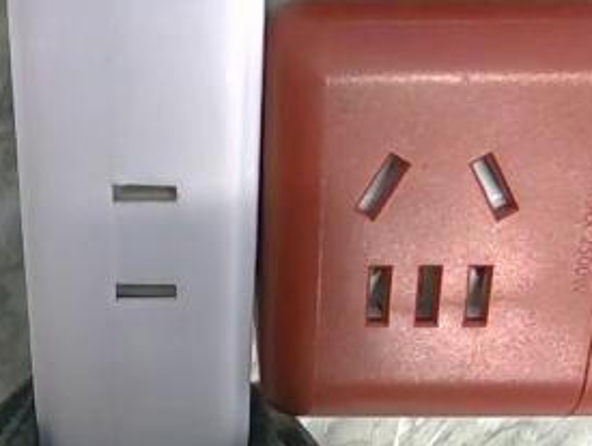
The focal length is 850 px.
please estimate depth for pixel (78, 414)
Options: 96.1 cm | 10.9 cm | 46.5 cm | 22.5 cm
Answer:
10.9 cm
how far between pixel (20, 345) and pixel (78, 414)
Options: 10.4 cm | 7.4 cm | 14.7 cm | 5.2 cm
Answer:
7.4 cm
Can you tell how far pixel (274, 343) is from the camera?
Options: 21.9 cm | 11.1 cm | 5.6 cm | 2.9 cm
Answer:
11.1 cm
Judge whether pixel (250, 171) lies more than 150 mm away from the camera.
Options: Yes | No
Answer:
No
